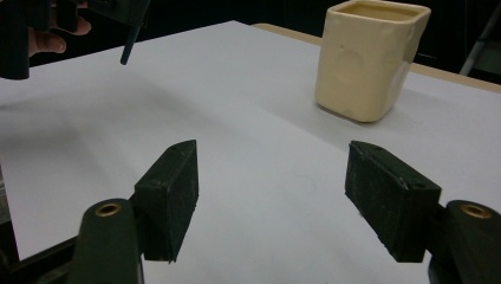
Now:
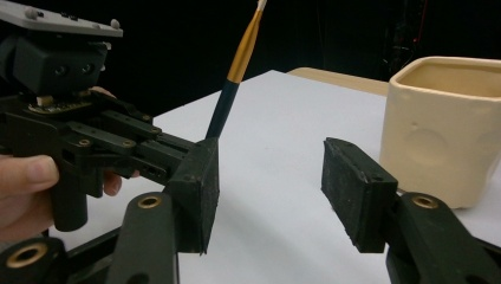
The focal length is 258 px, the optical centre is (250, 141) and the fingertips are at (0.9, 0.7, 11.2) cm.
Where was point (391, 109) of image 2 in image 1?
[327, 34]
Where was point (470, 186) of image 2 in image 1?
[377, 100]
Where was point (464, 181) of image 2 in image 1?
[373, 95]
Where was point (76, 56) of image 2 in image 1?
out of view
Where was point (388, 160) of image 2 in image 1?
[322, 81]
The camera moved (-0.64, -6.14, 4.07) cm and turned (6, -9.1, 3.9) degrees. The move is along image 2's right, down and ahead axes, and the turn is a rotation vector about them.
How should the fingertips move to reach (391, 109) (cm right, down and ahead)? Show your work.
Same point in image 1: (327, 34)
Lens distortion: small
Corrected for the turn = (327, 34) rotated by (-6, 9.1, -3.9) degrees = (363, 53)
Shift in y = 53 - 109 = -56 px
Pixels from centre = 53 - 141 = -88 px
Depth = (focal length * move down - pixels from centre * move ahead) / shift = (258 * (-6.14) - (-88) * 4.07) / (-56) = (-1584.12 - (-358.16)) / (-56) = -1225.96 / (-56) = 21.9 cm
Right of the camera: about 12.2 cm
Down from the camera: about -2.7 cm
From the fingertips = (right, down, depth) - fingertips = (12.2, -2.7, 21.9) - (0.9, 0.7, 11.2) = (11.3, -3.4, 10.7) cm
Would the fingertips close on that exact spot? no
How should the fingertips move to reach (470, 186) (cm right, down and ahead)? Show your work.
Same point in image 1: (377, 100)
Lens distortion: small
Corrected for the turn = (377, 100) rotated by (-6, 9.1, -3.9) degrees = (428, 114)
Shift in y = 114 - 186 = -72 px
Pixels from centre = 114 - 141 = -27 px
Depth = (focal length * move down - pixels from centre * move ahead) / shift = (258 * (-6.14) - (-27) * 4.07) / (-72) = (-1584.12 - (-109.89)) / (-72) = -1474.23 / (-72) = 20.5 cm
Right of the camera: about 17.8 cm
Down from the camera: about 3.6 cm
From the fingertips = (right, down, depth) - fingertips = (17.8, 3.6, 20.5) - (0.9, 0.7, 11.2) = (16.9, 2.9, 9.3) cm
Would the fingertips close on that exact spot? no
